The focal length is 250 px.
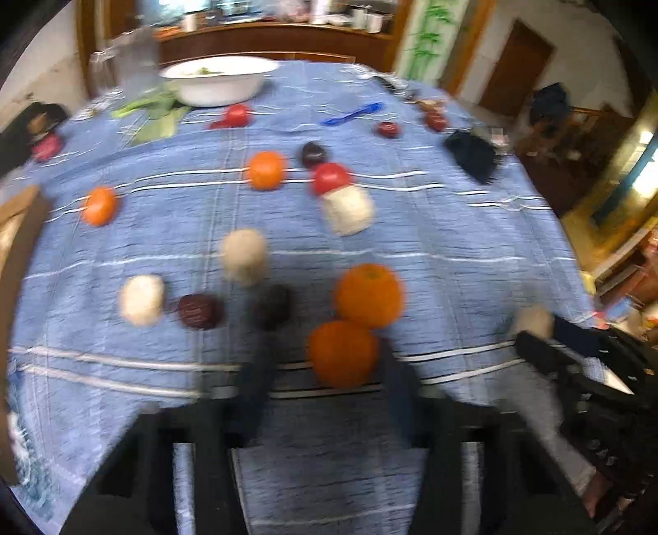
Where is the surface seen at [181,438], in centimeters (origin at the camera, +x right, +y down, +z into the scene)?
(-5.0, 5.5, 6.2)

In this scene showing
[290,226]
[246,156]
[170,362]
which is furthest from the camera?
[246,156]

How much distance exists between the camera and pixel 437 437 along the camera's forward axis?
0.179 feet

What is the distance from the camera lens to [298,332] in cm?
13.1

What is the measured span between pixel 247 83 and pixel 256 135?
0.098 m

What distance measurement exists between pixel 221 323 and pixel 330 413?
0.240 feet

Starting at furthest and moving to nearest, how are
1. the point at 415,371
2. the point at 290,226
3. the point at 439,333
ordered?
the point at 290,226
the point at 439,333
the point at 415,371

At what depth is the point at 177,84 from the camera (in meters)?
0.197

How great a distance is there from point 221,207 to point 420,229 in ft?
0.486

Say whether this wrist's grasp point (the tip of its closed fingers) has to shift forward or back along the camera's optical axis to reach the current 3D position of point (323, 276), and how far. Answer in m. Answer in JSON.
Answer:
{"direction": "forward", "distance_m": 0.020}

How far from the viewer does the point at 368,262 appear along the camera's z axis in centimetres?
15.9

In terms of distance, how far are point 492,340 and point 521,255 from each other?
10.3 centimetres

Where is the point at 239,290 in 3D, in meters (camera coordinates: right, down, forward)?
(-0.050, 0.008, 0.138)

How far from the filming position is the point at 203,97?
21.9 cm

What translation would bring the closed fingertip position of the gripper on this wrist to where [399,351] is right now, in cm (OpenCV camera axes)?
(4.0, 0.7, 0.2)

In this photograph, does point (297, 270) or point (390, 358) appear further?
point (297, 270)

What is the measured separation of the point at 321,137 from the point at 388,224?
117 millimetres

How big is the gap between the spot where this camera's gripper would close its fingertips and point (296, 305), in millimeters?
27

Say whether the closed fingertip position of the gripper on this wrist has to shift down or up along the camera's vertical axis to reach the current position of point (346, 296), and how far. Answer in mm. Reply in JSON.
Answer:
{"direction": "up", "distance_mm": 25}

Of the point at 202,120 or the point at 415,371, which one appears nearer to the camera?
the point at 415,371

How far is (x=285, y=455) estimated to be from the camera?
9.8cm

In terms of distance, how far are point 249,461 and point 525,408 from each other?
0.178 m

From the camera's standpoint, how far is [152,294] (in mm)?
112

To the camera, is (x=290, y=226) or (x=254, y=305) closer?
(x=254, y=305)

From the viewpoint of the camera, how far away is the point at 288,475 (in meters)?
0.092

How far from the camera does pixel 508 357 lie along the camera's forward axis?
13.7 cm

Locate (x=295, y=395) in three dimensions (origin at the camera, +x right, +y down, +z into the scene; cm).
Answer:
(-1.6, 5.9, 11.4)
